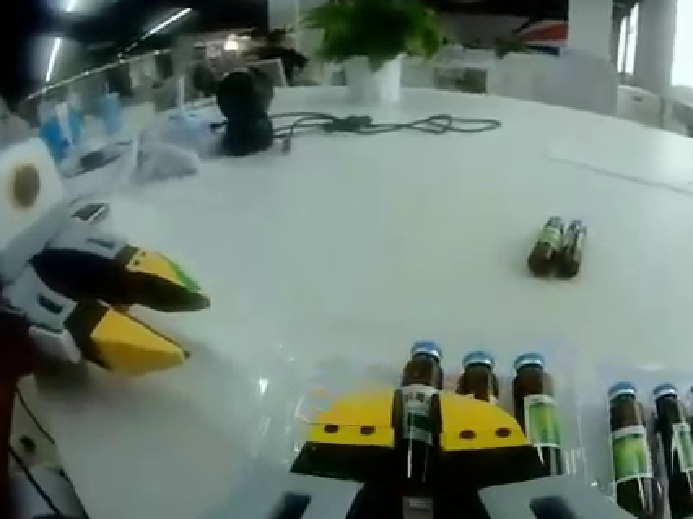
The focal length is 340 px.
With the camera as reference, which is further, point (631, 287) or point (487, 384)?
point (631, 287)

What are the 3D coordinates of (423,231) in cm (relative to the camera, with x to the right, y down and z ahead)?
(6.4, -2.3, 27.7)

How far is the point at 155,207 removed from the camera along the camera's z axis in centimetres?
38.3

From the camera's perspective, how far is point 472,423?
83 mm

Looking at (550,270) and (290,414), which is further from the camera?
(550,270)

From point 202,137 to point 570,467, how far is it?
680 mm

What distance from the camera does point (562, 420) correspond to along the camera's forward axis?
0.405 ft

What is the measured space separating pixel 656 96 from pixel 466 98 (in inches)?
81.91

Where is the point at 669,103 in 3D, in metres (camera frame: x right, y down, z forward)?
(2.139, -1.046, 1.364)

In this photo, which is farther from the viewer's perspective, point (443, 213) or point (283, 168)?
point (283, 168)

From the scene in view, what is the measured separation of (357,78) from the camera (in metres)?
0.791

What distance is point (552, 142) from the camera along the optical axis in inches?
18.80

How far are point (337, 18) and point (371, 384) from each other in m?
0.790

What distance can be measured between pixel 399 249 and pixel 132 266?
18.7 centimetres

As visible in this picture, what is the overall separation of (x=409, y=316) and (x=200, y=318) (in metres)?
0.136

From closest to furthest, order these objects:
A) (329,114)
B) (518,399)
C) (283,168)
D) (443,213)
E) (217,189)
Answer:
(518,399) < (443,213) < (217,189) < (283,168) < (329,114)

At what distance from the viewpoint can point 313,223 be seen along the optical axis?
306 millimetres

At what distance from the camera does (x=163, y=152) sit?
18.28 inches

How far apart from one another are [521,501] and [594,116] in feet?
3.306

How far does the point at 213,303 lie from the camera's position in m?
0.227

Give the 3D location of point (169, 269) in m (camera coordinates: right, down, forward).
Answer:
(-0.100, 0.008, 0.175)

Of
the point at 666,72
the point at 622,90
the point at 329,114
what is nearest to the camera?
the point at 329,114

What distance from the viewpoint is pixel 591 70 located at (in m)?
1.041
